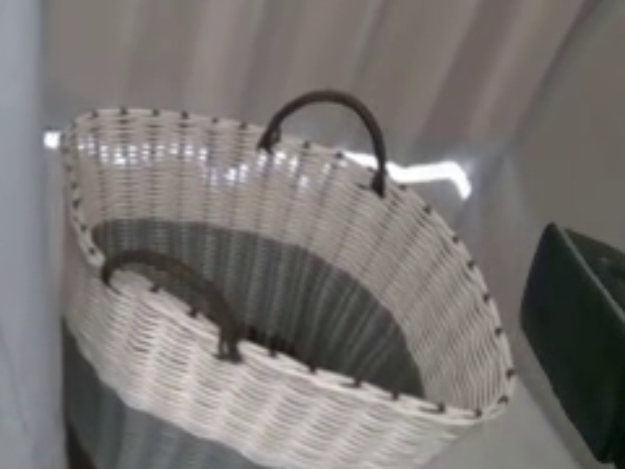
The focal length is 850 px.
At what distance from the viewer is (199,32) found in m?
1.553

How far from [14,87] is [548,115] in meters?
1.382

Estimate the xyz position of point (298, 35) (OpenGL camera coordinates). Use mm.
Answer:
(-34, 377, -1624)

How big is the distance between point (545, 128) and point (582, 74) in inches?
4.89

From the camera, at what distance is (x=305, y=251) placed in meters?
1.053

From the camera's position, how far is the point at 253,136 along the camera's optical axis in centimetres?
97.3

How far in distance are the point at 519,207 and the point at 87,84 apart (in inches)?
34.41

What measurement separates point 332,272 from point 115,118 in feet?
1.055

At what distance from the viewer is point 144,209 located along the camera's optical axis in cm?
102.8

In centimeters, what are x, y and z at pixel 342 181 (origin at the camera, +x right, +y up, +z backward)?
(3.0, 6.2, -98.4)

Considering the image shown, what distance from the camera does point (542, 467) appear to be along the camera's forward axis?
4.476ft

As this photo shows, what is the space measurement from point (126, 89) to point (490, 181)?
0.793m

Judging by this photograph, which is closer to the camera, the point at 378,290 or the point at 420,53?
the point at 378,290

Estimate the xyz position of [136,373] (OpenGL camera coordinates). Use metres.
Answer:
(-0.164, -0.129, -0.769)

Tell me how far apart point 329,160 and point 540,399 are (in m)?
0.708

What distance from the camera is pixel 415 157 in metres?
1.945

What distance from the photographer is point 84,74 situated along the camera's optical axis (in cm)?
152.4

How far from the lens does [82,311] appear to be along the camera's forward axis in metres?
0.788

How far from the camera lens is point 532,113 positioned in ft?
5.956
